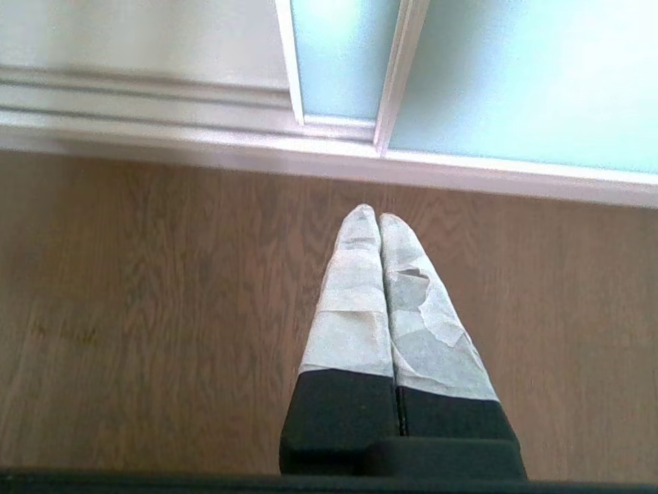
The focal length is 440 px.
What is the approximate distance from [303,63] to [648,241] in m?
0.572

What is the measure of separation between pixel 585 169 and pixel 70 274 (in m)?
0.721

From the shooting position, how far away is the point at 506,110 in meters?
0.460

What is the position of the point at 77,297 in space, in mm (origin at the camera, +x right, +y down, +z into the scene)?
(-356, 71, 627)

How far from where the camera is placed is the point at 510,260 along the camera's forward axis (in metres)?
0.644

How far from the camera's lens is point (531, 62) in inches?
15.13

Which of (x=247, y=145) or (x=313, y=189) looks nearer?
(x=247, y=145)

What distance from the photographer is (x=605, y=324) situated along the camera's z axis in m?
0.633

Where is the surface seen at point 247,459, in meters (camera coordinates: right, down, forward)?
(-0.108, 0.283, 0.586)

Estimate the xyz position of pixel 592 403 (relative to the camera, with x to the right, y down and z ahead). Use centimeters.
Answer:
(37.3, 22.0, 61.3)

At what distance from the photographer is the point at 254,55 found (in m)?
0.624

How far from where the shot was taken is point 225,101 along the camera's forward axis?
611mm

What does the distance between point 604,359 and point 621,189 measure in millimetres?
243

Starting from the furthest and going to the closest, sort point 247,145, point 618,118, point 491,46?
point 247,145 → point 618,118 → point 491,46

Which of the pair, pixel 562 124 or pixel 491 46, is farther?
pixel 562 124

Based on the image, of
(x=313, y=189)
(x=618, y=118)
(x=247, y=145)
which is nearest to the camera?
(x=618, y=118)

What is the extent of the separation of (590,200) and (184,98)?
0.608 metres

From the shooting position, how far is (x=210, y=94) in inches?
24.12

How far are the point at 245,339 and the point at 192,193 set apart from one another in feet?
0.752

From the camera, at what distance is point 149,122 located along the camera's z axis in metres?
0.607

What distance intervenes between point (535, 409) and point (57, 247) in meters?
0.720

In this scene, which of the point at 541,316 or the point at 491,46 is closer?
the point at 491,46

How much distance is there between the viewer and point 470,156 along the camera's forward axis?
570mm
